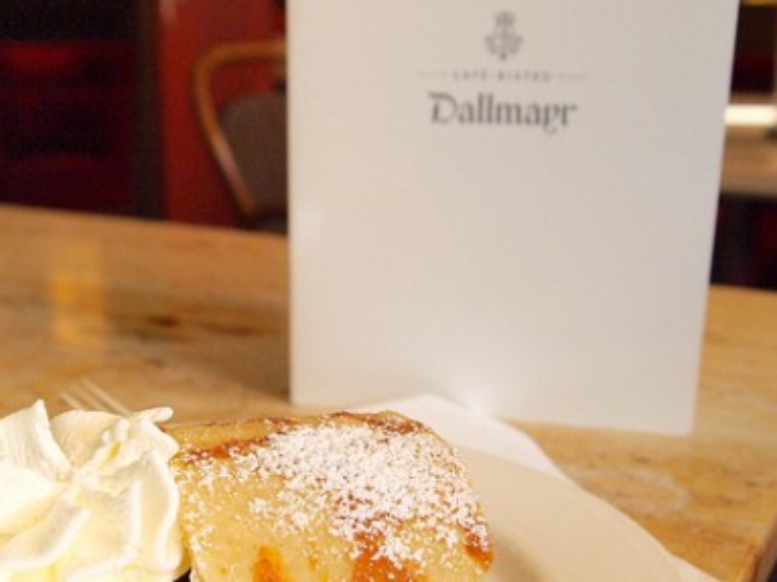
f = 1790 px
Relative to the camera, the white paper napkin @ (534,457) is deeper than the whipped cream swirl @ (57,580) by 0.164 m.
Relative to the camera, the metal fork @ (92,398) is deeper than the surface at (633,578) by 0.183 m.
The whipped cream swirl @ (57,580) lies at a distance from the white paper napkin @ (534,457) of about 0.220 m.
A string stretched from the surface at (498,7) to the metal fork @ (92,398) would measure 0.193 m.
